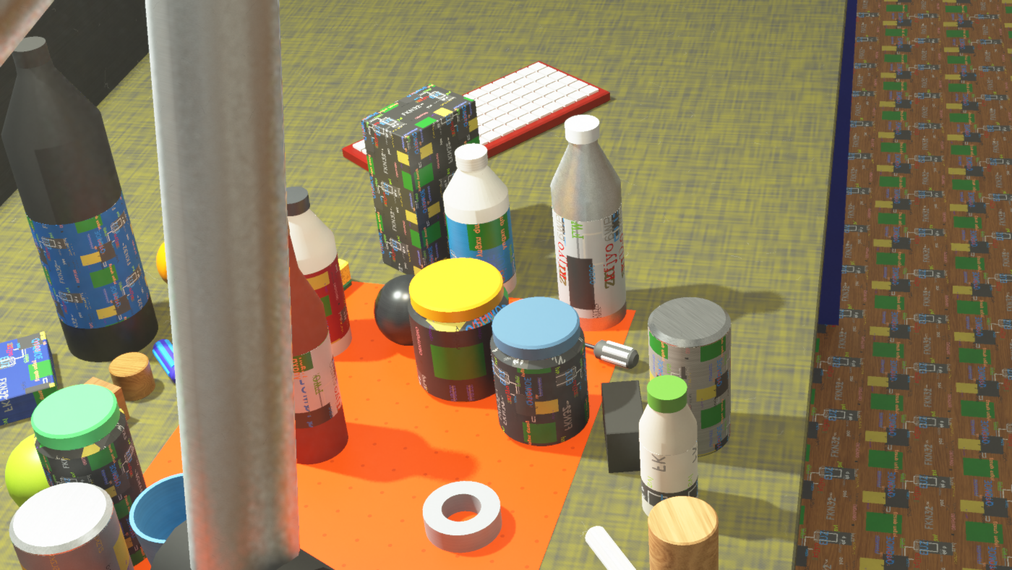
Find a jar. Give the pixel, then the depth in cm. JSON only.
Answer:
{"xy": [455, 327], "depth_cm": 123.1}

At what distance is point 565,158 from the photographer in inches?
50.33

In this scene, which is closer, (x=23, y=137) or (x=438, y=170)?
(x=23, y=137)

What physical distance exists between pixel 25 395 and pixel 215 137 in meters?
0.61

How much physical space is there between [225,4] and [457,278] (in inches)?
20.98

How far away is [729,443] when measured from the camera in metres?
1.21

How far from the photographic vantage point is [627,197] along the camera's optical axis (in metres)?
1.55

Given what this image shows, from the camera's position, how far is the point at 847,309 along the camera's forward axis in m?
2.73

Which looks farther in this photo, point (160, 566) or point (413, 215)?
point (413, 215)

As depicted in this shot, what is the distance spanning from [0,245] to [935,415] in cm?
158.4

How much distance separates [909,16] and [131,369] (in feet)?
9.58

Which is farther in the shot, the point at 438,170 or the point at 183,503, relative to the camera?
the point at 438,170

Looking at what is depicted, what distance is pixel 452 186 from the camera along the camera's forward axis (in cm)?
136.0

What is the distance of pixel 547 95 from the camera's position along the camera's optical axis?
67.89 inches

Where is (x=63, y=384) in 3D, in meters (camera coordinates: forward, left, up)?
(1.355, 0.416, -0.093)

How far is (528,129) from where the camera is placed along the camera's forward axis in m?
1.67

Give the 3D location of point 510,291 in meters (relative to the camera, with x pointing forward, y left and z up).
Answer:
(1.418, -0.005, -0.007)

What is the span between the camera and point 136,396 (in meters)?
1.32
